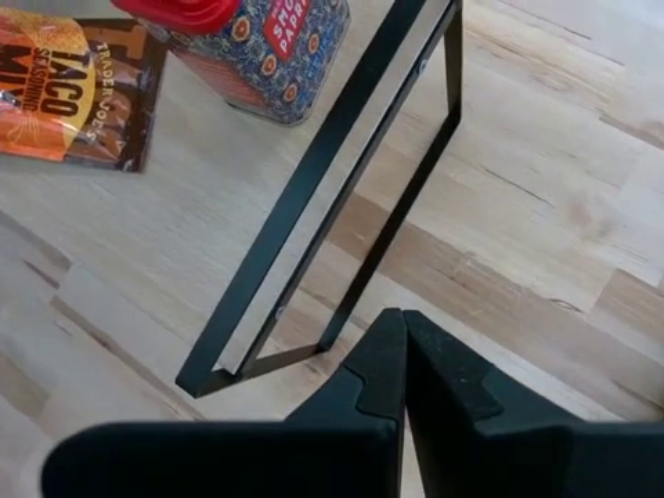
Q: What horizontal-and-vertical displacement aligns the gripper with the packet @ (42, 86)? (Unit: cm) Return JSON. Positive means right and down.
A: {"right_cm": -17.2, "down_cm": -5.5}
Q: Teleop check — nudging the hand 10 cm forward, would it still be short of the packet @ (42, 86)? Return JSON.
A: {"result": true}
